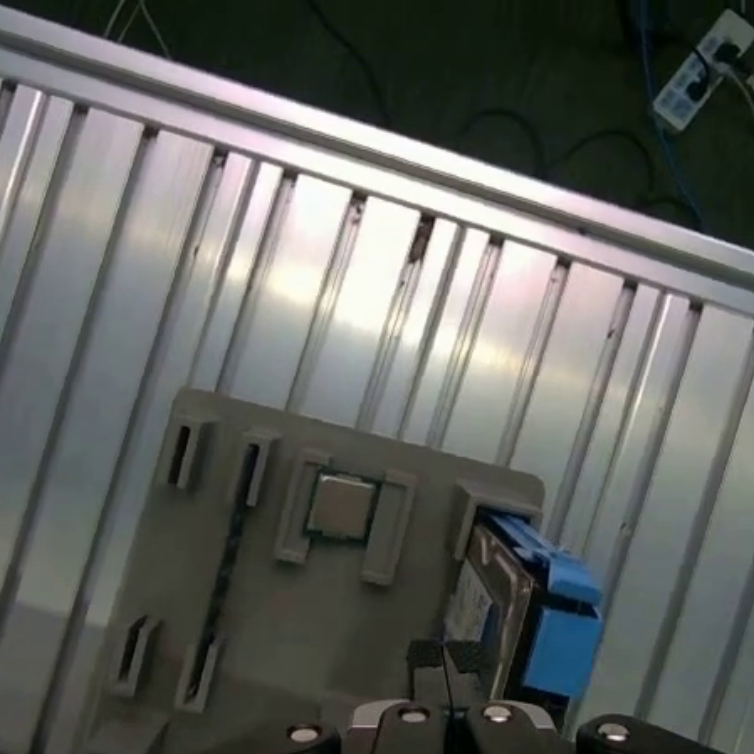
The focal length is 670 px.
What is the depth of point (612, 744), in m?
0.106
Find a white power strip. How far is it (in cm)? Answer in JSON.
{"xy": [674, 104], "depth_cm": 120.2}
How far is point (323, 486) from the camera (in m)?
0.348
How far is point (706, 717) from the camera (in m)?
0.377
